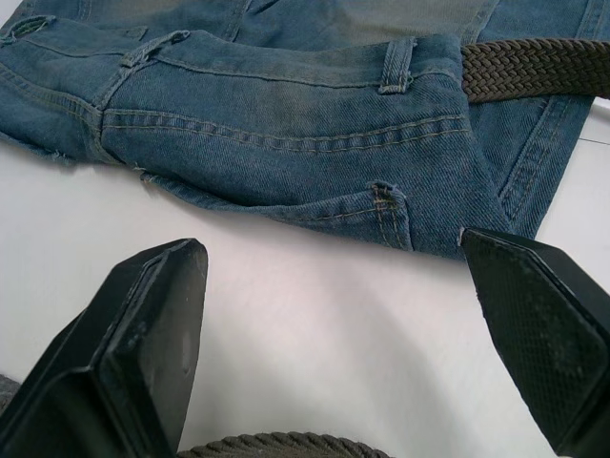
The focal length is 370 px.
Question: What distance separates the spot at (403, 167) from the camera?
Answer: roughly 16.3 cm

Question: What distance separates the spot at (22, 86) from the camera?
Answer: roughly 26.9 cm

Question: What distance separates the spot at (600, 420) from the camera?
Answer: roughly 5.7 cm

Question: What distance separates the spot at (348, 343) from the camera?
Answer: roughly 15.5 cm

